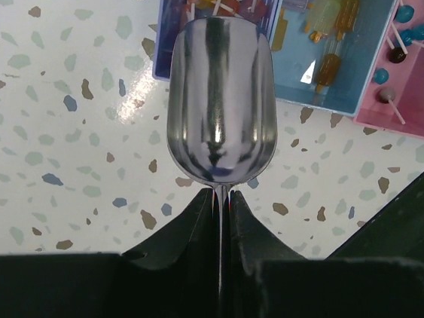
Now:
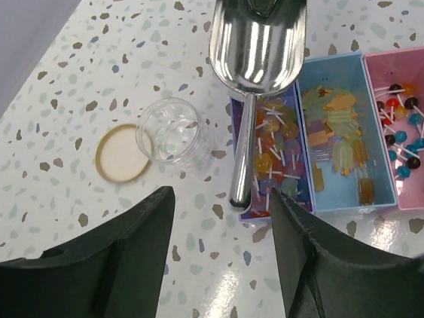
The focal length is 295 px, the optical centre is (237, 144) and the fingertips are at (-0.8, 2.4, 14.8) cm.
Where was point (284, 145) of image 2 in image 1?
out of view
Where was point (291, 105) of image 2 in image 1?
out of view
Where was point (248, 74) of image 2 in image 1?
out of view
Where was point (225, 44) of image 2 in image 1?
out of view
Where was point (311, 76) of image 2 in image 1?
out of view
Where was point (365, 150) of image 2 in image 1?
[355, 16]
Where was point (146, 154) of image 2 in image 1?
out of view
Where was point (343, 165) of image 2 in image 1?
[318, 27]
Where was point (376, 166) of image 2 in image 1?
[356, 44]
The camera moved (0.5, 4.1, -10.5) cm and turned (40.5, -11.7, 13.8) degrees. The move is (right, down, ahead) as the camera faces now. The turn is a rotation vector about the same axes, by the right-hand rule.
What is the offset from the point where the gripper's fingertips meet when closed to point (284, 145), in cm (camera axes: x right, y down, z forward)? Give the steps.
Match in image 1: out of view, so can't triangulate
Estimated depth: about 36.1 cm
Right of the camera = (x - centre x) * depth / focal length = (284 - 237) * 36.1 / 295 = 5.8 cm
Down from the camera = (y - centre y) * depth / focal length = (145 - 144) * 36.1 / 295 = 0.1 cm
From the fingertips = (right, down, depth) - fingertips = (5.8, 0.1, 36.1) - (-0.8, 2.4, 14.8) = (6.6, -2.3, 21.3) cm
Would closing now pinch that exact spot? no
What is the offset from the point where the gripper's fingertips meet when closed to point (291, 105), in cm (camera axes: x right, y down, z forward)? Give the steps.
Match in image 1: out of view, so can't triangulate
Estimated depth: about 38.1 cm
Right of the camera = (x - centre x) * depth / focal length = (291 - 237) * 38.1 / 295 = 7.0 cm
Down from the camera = (y - centre y) * depth / focal length = (105 - 144) * 38.1 / 295 = -5.0 cm
From the fingertips = (right, down, depth) - fingertips = (7.0, -5.0, 38.1) - (-0.8, 2.4, 14.8) = (7.8, -7.4, 23.3) cm
Would closing now pinch that exact spot? no
